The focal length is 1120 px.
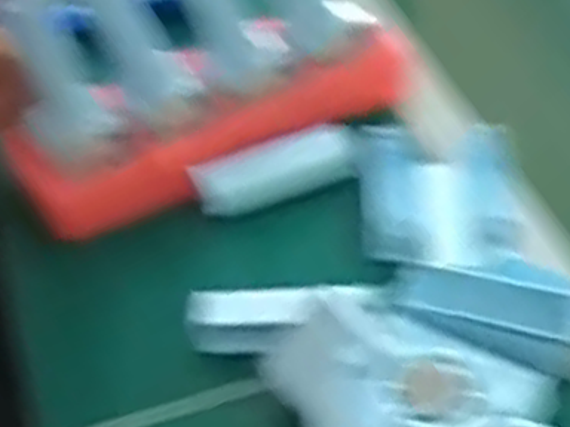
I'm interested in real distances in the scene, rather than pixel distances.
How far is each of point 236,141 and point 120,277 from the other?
0.405 feet

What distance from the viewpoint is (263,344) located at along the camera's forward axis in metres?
0.660

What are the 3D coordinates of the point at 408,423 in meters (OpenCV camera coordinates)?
(0.061, 0.104, 0.547)

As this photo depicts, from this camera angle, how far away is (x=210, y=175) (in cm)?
73.9

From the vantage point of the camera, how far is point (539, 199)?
1.333 metres

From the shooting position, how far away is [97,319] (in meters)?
0.803

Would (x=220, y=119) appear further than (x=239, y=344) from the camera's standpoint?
Yes

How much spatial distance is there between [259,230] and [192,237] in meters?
0.045

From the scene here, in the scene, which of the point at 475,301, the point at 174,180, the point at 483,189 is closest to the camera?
the point at 475,301

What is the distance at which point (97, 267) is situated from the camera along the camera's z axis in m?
0.776

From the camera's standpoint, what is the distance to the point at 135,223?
2.485 ft

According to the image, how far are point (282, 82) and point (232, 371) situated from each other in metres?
0.214

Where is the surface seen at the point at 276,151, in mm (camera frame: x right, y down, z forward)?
(-5, -41, 754)

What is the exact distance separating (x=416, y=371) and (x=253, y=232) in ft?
0.748

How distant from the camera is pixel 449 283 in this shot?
635mm

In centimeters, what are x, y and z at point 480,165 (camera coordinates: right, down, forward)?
(12.8, -3.2, 73.3)

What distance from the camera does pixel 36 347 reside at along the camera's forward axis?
2.661 ft

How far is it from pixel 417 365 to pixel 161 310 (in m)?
0.281

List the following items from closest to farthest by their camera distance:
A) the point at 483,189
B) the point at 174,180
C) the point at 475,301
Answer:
the point at 475,301, the point at 483,189, the point at 174,180

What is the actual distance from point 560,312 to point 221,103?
0.935ft

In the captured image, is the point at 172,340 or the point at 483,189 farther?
the point at 172,340

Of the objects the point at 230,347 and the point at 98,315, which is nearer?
the point at 230,347

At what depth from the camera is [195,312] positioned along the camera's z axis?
653 mm
